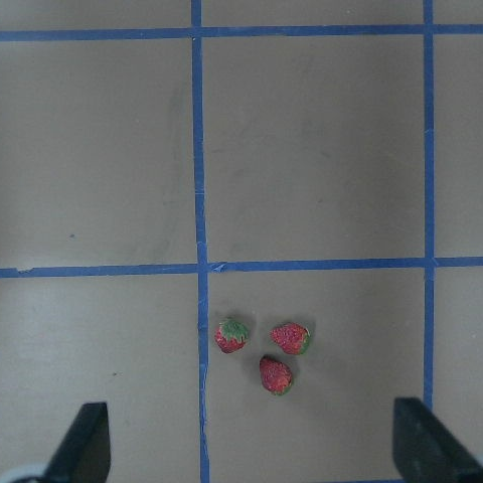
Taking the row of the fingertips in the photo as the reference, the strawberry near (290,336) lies above it.
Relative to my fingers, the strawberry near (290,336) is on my right.
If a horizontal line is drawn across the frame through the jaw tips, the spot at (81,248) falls above it.
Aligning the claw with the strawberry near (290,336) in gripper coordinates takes 6.1 centimeters to the right and 6.6 centimeters down.
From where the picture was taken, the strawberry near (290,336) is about 46.3 centimeters away.
